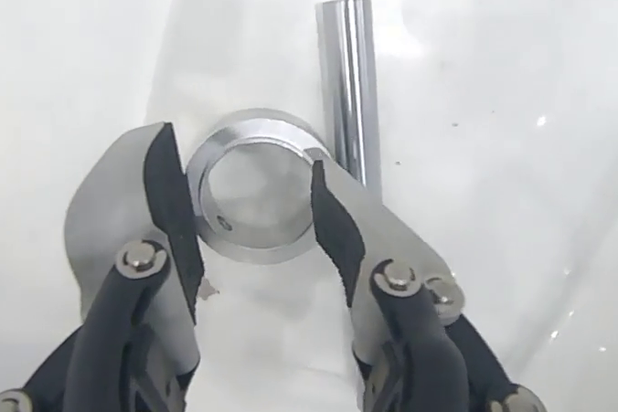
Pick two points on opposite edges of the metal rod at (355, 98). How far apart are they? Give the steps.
Physical size ~ 1.6 cm
Endpoints: (323, 100), (375, 97)
Size in the image = sqrt((375 - 323)**2 + (100 - 97)**2) = 52 px
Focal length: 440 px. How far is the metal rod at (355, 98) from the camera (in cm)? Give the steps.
Depth = focal length * physical size / size in the image = 440 * 1.6 / 52 = 13.5 cm
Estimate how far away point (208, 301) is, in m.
0.163
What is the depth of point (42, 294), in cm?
16.1
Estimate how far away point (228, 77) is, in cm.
13.6
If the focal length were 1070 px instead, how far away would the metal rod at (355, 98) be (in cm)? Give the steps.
Depth = focal length * physical size / size in the image = 1070 * 1.6 / 52 = 32.9 cm
